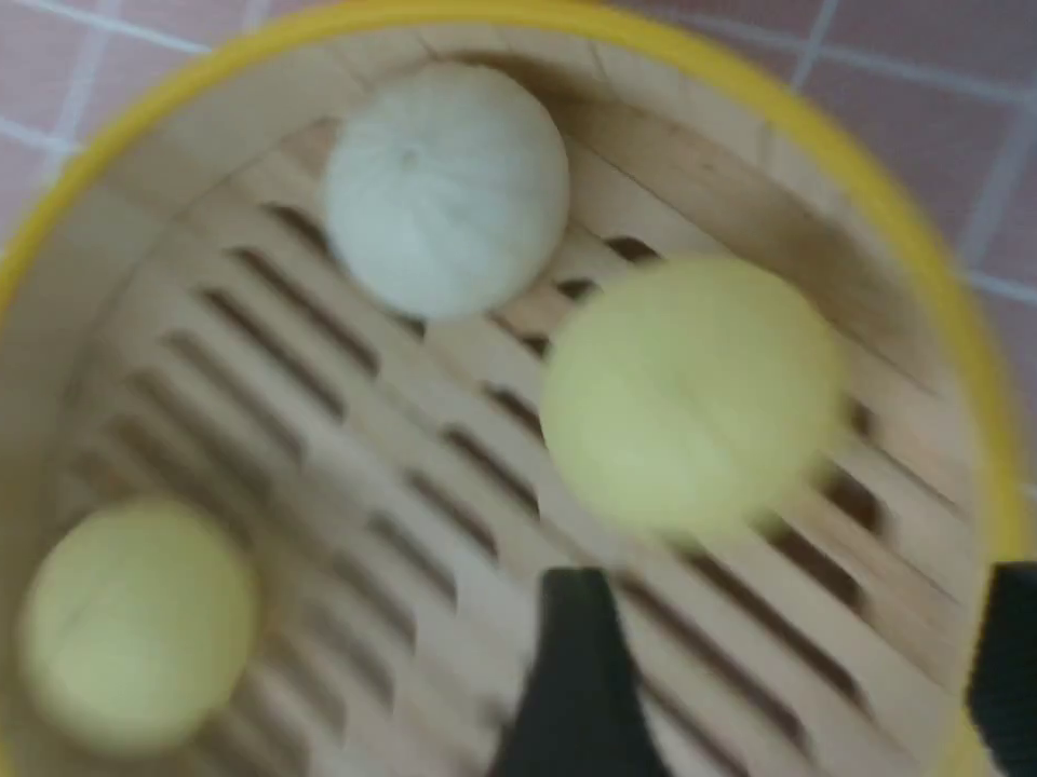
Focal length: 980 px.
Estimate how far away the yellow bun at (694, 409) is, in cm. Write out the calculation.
True size ≈ 5.7 cm
Endpoints: (694, 255), (694, 546)
Size in the image = 546 - 255 = 291 px
Depth = focal length * true size / size in the image = 980 * 5.7 / 291 = 19.2 cm
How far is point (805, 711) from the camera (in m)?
0.204
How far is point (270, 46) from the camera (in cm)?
21.2
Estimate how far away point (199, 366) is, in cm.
25.5
